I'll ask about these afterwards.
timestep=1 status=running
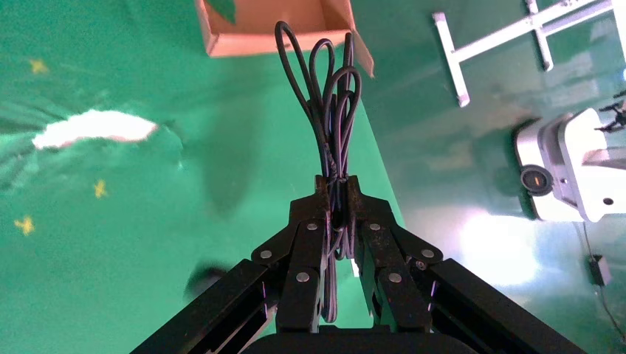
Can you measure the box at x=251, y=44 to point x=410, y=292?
Estimated: 33.6 cm.
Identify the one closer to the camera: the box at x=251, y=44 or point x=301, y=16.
The box at x=251, y=44 sits closer.
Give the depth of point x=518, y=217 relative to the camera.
Somewhere near 71.5 cm.
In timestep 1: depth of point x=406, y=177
Around 54.6 cm.
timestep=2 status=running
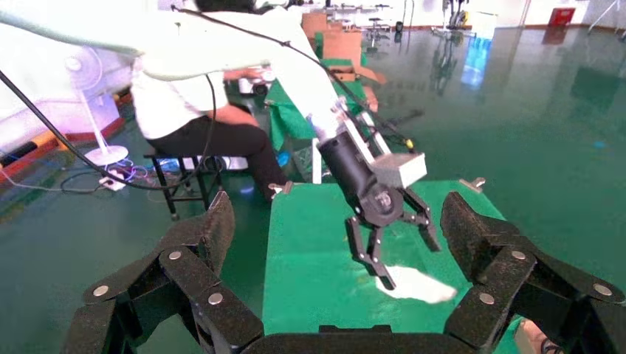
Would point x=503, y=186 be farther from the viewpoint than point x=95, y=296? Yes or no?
Yes.
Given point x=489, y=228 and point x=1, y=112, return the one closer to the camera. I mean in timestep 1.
That would be point x=1, y=112.
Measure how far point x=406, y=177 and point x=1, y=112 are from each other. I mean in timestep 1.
About 50.9 cm apart.
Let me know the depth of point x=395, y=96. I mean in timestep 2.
It's 246.2 cm away.
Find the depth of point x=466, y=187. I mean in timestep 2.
Somewhere near 83.0 cm.
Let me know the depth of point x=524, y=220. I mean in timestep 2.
Roughly 133.7 cm.
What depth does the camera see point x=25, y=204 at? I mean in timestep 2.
143.5 cm from the camera.
